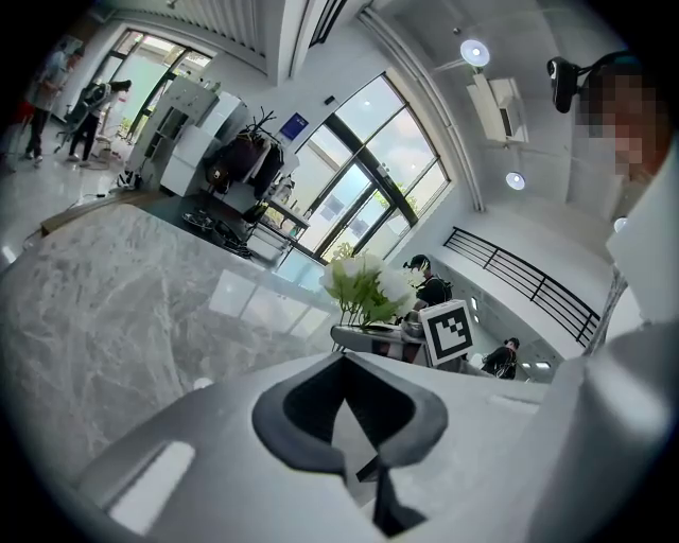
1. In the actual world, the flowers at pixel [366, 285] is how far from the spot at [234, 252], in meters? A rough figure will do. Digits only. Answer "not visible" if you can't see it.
2.1
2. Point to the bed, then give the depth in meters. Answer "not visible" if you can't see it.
not visible
